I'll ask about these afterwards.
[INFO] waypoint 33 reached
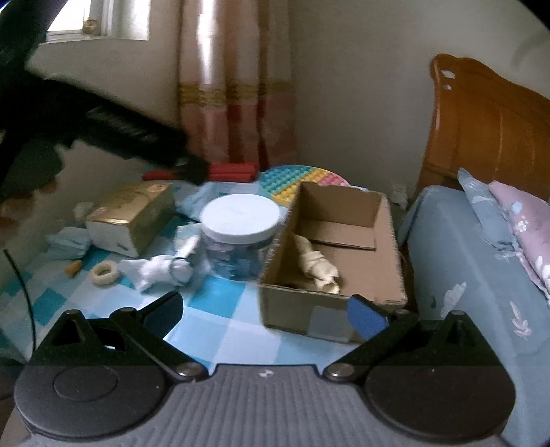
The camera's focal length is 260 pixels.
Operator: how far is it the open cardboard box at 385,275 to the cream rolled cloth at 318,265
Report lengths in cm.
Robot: approximately 8.2 centimetres
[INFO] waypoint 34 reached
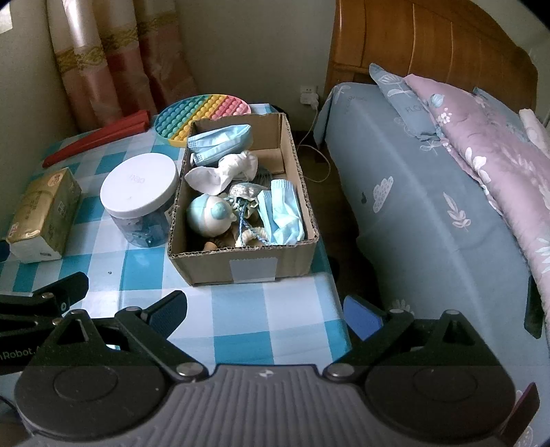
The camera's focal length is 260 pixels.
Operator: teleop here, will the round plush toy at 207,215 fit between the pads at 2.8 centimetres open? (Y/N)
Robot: N
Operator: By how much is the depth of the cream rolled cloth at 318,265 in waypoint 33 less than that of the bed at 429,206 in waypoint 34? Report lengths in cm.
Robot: 20.1 centimetres
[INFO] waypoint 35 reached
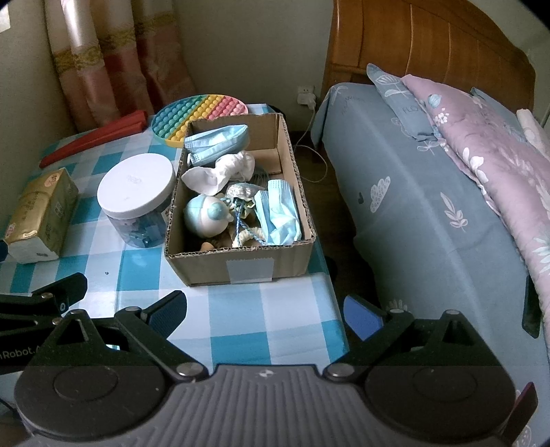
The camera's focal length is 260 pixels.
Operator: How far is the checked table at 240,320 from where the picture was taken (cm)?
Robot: approximately 24.2 centimetres
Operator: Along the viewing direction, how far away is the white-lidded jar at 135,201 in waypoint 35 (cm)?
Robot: approximately 23.9 centimetres
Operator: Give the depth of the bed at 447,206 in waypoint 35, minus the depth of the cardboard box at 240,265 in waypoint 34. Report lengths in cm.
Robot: 27.5 centimetres
